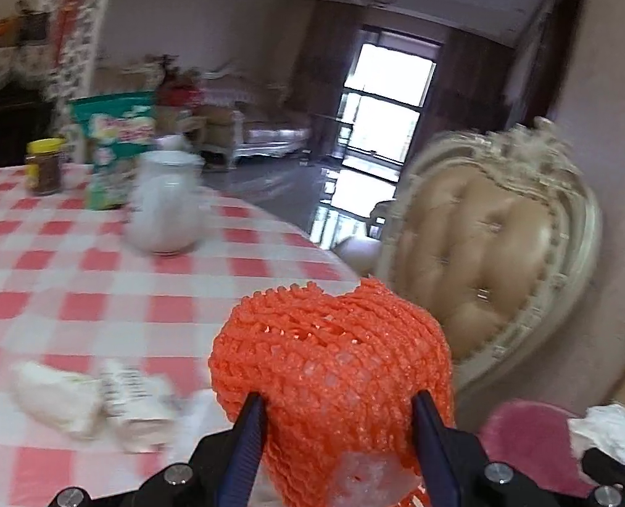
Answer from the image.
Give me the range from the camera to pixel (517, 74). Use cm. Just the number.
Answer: 370.6
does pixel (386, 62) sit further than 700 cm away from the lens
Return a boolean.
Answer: False
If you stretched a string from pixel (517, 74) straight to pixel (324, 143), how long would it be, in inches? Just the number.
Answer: 118.8
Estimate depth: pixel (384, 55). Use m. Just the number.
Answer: 5.086
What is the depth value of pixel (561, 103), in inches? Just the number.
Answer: 42.3
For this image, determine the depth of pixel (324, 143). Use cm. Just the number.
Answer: 569.4
